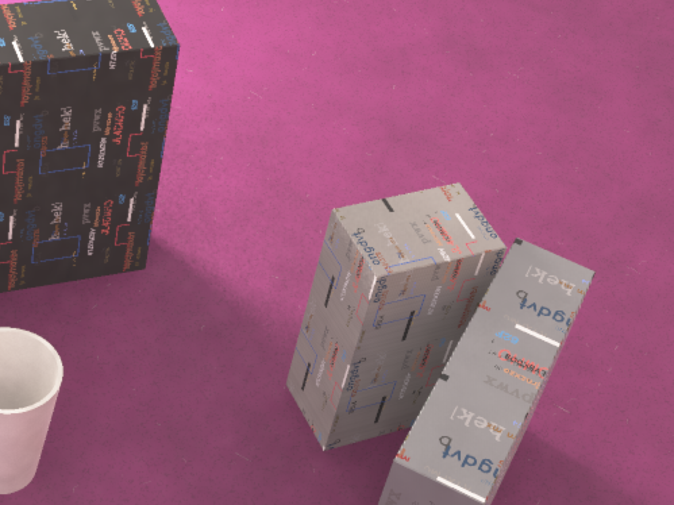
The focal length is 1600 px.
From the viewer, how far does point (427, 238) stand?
1.034 metres

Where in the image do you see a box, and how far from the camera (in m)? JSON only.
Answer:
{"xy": [473, 421], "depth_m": 0.948}

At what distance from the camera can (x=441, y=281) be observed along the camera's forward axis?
3.402ft

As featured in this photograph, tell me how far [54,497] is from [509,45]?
2.210 feet

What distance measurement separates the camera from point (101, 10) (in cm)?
107.3

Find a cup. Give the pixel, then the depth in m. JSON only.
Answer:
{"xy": [3, 382], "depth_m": 1.044}

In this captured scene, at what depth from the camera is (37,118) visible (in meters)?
1.059

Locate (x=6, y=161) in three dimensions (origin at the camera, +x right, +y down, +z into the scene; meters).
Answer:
(-0.224, -0.062, 1.076)

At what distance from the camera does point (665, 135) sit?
57.24 inches

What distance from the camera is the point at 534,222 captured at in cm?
133.8

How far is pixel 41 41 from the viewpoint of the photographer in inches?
40.86

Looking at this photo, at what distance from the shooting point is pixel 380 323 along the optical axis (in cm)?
104.0

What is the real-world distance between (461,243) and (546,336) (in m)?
0.082

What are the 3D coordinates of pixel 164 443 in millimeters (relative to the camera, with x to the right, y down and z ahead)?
(-119, 132, 1102)
